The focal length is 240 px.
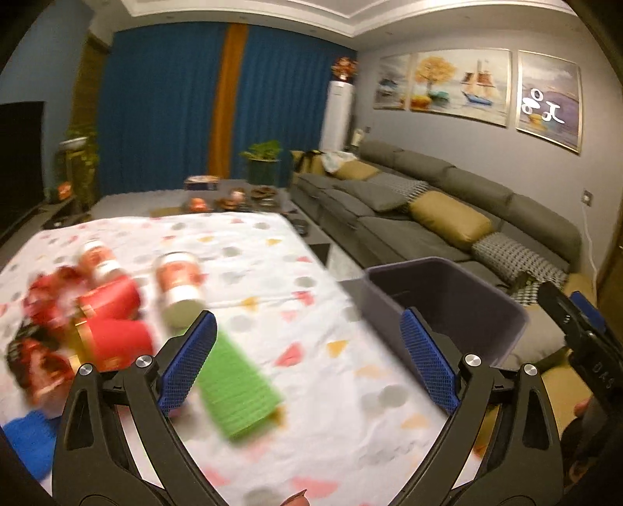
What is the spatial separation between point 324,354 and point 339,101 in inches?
133.10

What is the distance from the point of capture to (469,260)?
1.250 metres

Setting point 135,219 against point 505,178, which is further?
point 505,178

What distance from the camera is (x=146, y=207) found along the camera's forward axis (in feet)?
7.150

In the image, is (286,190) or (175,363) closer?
(175,363)

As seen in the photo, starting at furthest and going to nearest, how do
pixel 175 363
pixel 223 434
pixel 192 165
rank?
1. pixel 192 165
2. pixel 223 434
3. pixel 175 363

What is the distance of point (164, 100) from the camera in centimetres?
220.6

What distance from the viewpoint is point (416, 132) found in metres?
2.157

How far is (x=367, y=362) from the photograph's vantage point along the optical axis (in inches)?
10.13

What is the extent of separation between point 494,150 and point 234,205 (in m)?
2.024

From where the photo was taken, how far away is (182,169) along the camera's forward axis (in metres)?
2.757

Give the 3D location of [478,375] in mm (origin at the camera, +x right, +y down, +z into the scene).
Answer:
(55, 41, 54)

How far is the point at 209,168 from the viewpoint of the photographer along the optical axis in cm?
291.9

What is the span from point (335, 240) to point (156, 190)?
253.9cm

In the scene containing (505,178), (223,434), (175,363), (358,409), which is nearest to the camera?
(175,363)

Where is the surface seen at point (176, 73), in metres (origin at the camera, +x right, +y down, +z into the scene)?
(-1.710, -2.261, 2.090)

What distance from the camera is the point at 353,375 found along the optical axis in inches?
9.36

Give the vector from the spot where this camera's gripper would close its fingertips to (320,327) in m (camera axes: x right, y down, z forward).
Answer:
(0.016, 0.070, 0.171)

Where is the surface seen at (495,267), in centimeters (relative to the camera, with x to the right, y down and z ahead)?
(108.4, 11.1, 105.8)

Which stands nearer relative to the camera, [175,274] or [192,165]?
[175,274]

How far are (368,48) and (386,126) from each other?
1476 millimetres

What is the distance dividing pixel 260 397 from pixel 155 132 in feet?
11.062

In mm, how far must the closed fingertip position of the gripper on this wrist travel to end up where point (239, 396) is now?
121

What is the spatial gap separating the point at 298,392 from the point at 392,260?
3.901ft

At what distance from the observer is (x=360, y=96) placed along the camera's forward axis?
2926 mm

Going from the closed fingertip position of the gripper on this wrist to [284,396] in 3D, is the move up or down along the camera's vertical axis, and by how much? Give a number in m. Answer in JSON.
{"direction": "down", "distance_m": 0.114}

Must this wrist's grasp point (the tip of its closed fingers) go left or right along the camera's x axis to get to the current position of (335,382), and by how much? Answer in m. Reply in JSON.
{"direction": "right", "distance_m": 0.030}
